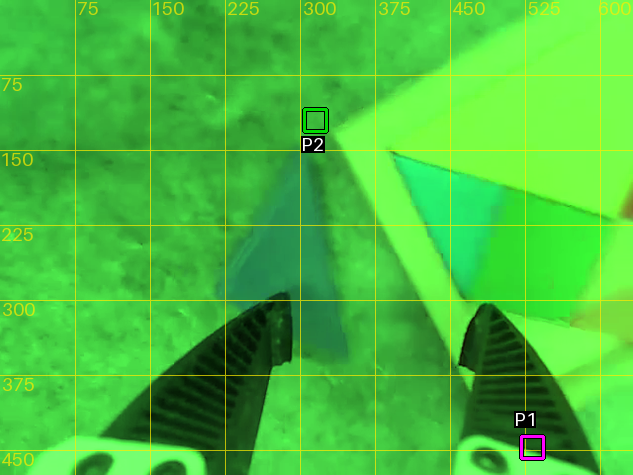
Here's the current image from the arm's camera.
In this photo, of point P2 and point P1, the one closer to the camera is point P1.
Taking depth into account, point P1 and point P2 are 3.7 in apart.
